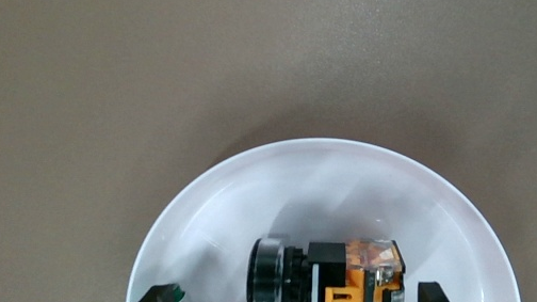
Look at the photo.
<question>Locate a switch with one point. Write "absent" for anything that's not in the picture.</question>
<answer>(326, 283)</answer>
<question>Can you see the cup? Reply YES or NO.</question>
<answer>NO.</answer>
